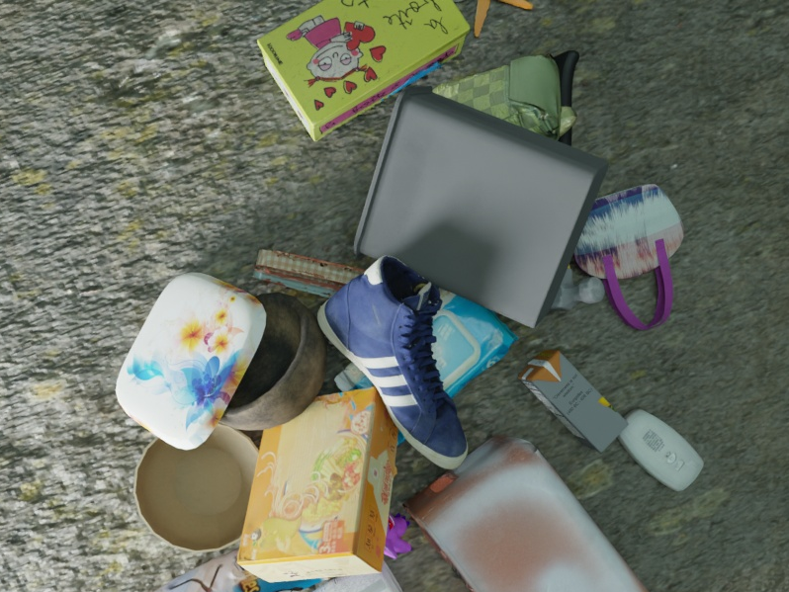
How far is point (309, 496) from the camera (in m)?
0.954
